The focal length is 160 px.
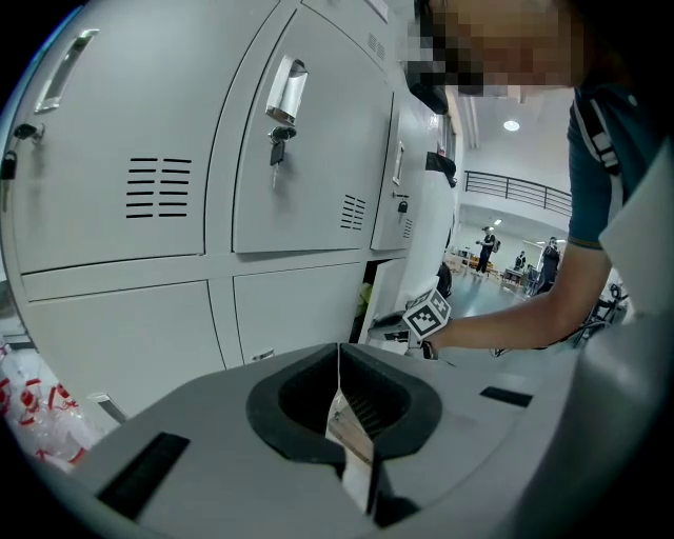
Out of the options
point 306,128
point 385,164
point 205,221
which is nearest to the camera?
point 205,221

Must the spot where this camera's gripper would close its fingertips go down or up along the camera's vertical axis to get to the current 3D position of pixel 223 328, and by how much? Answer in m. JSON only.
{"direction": "down", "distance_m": 0.027}

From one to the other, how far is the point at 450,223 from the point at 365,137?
3.039ft

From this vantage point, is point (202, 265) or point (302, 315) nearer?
point (202, 265)

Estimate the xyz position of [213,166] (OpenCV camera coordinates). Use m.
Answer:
(-0.124, -0.102, 0.120)

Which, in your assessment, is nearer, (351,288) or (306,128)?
(306,128)

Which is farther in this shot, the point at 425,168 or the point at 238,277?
the point at 425,168

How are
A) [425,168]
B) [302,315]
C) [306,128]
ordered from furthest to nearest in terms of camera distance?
1. [425,168]
2. [302,315]
3. [306,128]

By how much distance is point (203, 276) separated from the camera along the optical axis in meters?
0.146

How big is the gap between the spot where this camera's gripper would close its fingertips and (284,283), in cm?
14.9

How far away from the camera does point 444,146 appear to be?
10.852 ft

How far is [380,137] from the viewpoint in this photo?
27.6 cm

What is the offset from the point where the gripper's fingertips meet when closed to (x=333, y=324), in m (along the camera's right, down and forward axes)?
(-0.016, 0.076, 0.240)

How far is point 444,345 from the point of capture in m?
0.281

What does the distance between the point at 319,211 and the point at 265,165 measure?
100 mm

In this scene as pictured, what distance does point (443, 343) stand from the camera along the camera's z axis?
28.3 centimetres

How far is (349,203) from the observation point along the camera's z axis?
27.4 cm

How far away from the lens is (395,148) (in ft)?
1.036

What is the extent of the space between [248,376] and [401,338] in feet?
1.146

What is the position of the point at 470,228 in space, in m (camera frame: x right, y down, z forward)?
(4.540, -1.336, 4.392)

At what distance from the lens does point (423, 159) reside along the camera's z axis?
0.478m

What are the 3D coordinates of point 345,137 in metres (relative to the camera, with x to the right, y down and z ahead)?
(0.015, -0.216, 0.218)

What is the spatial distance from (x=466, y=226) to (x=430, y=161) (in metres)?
5.728

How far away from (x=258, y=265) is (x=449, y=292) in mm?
2501

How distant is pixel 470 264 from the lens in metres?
4.148

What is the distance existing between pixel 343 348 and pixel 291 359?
0.115 feet

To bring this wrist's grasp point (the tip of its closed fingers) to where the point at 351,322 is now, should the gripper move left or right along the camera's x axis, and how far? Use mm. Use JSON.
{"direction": "right", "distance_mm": 31}
